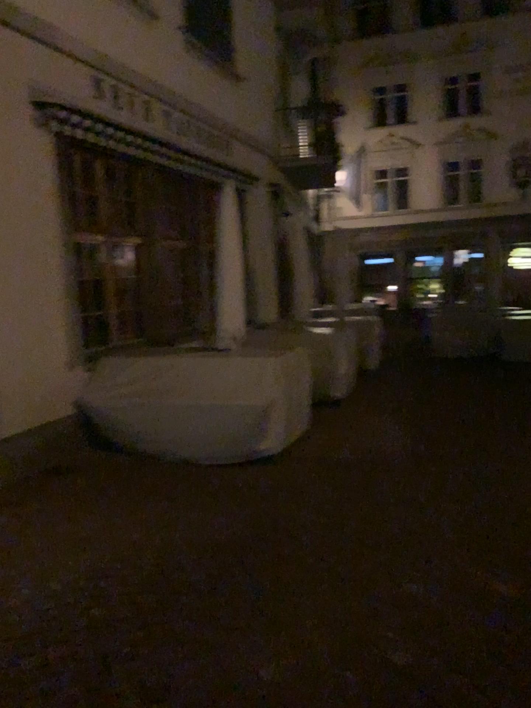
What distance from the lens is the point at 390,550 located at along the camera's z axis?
348 centimetres

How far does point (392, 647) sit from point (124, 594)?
1.30m

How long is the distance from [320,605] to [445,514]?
148cm

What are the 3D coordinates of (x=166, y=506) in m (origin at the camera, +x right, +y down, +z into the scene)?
(-0.67, 1.10, 4.07)

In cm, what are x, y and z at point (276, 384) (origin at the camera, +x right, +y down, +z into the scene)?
(10, 31, 481)

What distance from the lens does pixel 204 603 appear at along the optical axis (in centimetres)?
287

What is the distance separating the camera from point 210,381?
4.96 meters

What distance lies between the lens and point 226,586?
3025 mm

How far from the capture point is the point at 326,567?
3.26 metres

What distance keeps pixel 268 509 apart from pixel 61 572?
142cm

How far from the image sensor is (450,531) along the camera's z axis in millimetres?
3766

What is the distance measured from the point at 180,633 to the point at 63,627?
0.53m

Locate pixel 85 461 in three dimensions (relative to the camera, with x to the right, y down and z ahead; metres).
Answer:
(-1.50, 0.97, 4.98)

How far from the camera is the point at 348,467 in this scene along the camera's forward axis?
16.1ft

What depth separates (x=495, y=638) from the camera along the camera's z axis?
267 cm

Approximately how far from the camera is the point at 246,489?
14.5 feet
